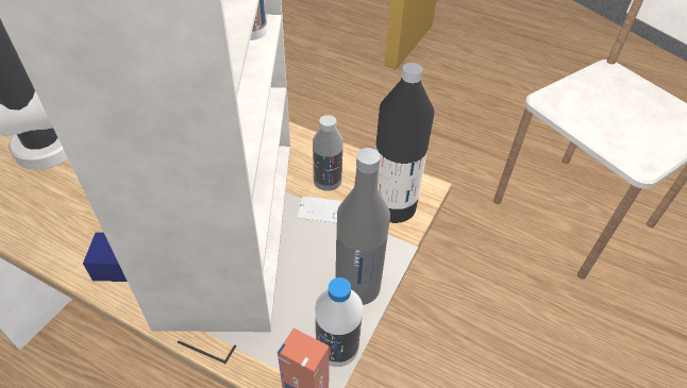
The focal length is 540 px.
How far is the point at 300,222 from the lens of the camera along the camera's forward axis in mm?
994

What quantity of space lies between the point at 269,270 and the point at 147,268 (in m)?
0.24

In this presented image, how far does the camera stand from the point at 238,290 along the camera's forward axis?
0.76 meters

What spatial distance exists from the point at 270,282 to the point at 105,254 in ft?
0.87

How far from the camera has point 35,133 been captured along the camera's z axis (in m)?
1.03

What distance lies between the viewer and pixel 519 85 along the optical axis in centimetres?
241.6

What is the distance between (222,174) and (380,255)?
0.992 feet

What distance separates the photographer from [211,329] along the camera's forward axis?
83.9 centimetres

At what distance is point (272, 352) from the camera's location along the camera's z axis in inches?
32.46

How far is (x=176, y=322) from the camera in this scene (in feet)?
2.71

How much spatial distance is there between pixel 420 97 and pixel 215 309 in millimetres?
439

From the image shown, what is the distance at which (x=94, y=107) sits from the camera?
51.8 centimetres

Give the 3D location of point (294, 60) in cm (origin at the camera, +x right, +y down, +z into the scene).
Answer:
(-23.0, -62.3, 250.0)

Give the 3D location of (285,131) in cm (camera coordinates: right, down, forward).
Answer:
(-11.7, -12.7, 108.9)

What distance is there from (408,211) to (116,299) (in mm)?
514

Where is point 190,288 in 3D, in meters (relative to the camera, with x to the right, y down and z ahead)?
(-0.211, 0.130, 0.754)

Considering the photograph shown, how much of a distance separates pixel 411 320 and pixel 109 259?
980mm

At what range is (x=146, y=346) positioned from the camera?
60.76 inches
